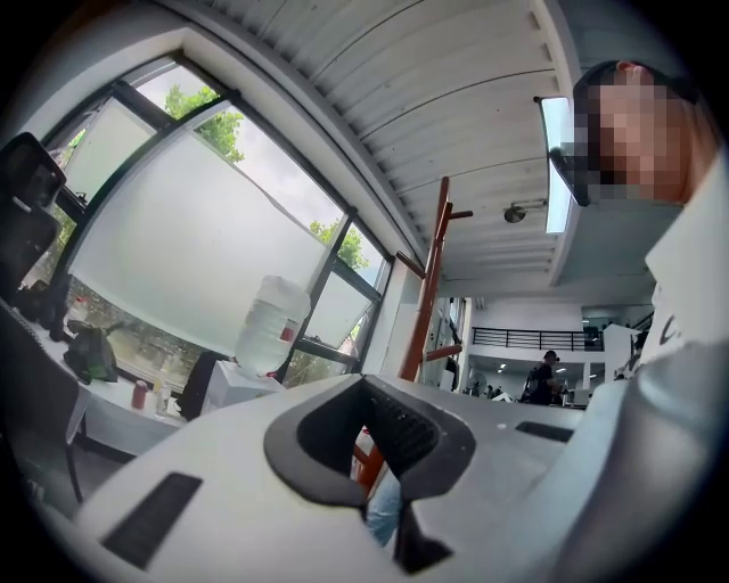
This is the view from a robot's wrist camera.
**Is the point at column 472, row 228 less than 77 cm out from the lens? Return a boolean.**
false

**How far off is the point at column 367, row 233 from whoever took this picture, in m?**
2.11 m from the camera.

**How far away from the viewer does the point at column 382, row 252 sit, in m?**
2.36 m or so.

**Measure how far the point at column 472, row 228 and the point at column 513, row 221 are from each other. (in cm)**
75 cm or so.

